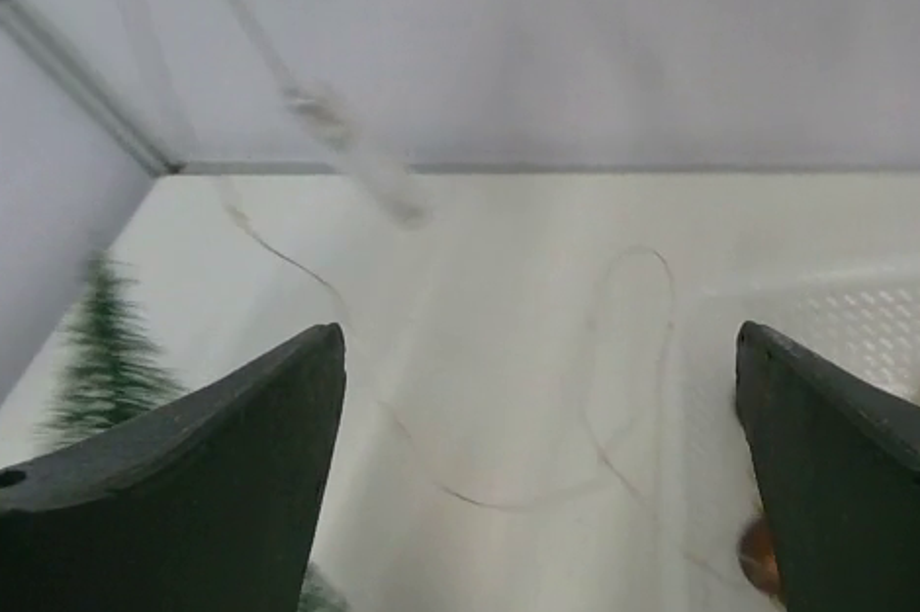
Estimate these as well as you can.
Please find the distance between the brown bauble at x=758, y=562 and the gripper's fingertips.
~14.1 inches.
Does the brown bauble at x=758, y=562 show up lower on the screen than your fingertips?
Yes.
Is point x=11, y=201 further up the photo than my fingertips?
Yes.
